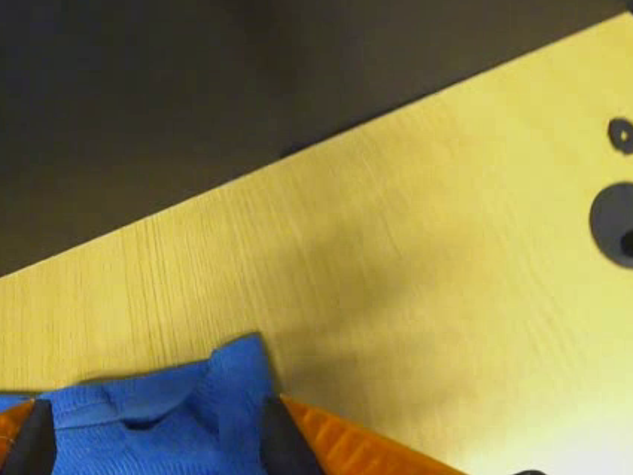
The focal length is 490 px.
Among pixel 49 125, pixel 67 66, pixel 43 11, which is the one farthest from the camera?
pixel 49 125

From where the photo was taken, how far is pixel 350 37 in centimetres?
21.8

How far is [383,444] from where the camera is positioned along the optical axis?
0.118 meters

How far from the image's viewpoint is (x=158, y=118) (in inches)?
8.62

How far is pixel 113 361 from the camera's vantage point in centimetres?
27.8

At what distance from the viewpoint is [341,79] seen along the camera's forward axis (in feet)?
0.819

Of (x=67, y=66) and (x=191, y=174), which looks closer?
(x=67, y=66)

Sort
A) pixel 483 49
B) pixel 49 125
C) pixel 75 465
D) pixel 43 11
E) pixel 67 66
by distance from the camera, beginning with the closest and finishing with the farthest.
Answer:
pixel 43 11 → pixel 67 66 → pixel 49 125 → pixel 75 465 → pixel 483 49

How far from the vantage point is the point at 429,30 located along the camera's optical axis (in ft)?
0.780

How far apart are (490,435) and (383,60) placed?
0.225 meters

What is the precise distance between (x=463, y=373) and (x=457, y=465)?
0.053 m

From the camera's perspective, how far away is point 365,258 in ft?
0.895

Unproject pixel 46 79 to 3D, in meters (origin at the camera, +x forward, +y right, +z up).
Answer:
(0.161, -0.105, 0.075)

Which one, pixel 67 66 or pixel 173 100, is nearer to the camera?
pixel 67 66

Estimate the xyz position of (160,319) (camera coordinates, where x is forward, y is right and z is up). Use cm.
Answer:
(28.5, -9.6, -6.0)

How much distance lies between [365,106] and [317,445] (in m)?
0.231

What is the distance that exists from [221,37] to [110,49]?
48 mm

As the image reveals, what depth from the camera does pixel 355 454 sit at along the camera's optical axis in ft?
0.370

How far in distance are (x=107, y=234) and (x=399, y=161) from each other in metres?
0.214

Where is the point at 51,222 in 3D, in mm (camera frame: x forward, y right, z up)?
(276, -172, 10)

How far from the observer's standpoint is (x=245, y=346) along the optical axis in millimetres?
255

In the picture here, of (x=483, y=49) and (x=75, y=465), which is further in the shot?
(x=483, y=49)

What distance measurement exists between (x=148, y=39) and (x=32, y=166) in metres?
0.107
